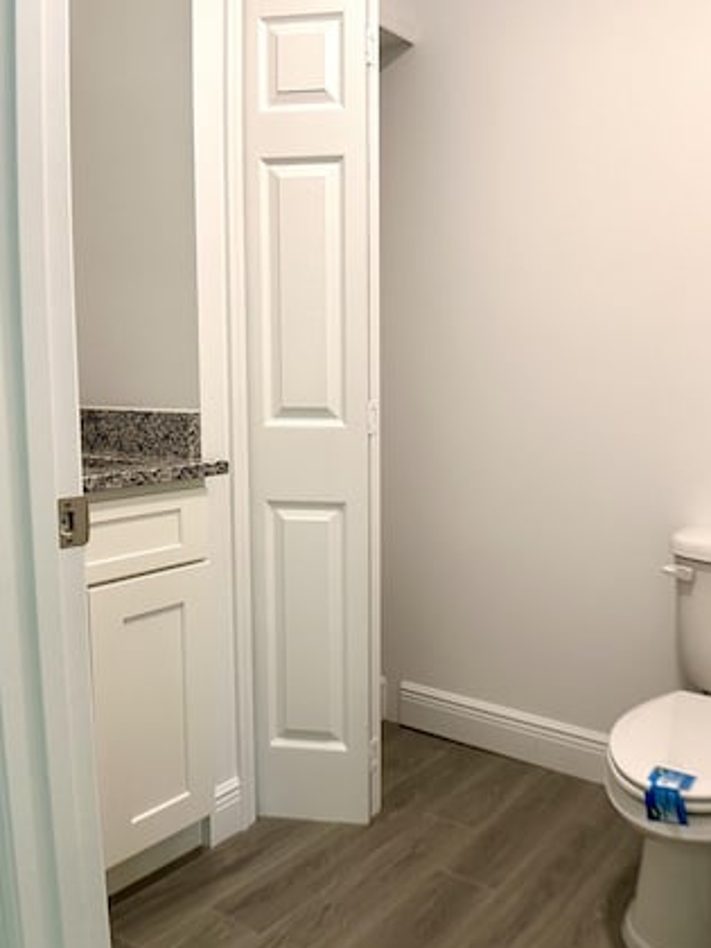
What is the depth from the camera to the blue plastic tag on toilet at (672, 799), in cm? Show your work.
Opposite edges: (671, 768), (662, 823)
True span across the view ~ 9.8 cm
Apparent span = sqrt((671 - 662)**2 + (823 - 768)**2) = 56 px
Focal length ~ 760 px
Depth = focal length * true span / apparent span = 760 * 9.8 / 56 = 133.0 cm
